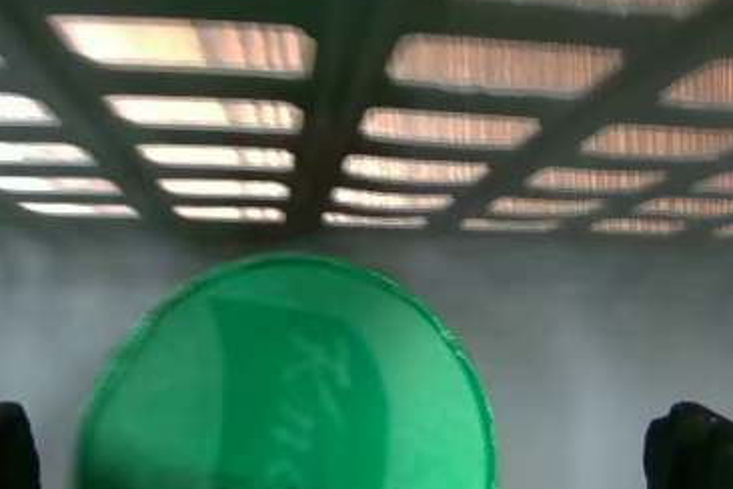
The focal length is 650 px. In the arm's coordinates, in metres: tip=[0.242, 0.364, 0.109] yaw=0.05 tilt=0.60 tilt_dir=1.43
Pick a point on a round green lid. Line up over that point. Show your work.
Round green lid: pixel (287, 417)
Where the gripper would land: (338, 422)
Offset right in the picture ~ -0.009 m
Offset up in the picture ~ 0.001 m
Picture right, in the arm's axes = (cos(yaw), sin(yaw)) = (cos(0.05), sin(0.05)) = (0.999, 0.050)
Picture up, in the arm's axes = (-sin(yaw), cos(yaw)) = (-0.050, 0.999)
Move = offset right * picture right + offset up * picture up = -0.009 * (0.999, 0.050) + 0.001 * (-0.050, 0.999) = (-0.009, 0.001) m
Goal = tip + move = (0.242, 0.364) + (-0.009, 0.001) = (0.233, 0.365) m
Length of the move = sqrt((-0.009)**2 + 0.001**2) = 0.009 m
Lined up before the move (within 0.02 m)? 0.009 < 0.02, so yes
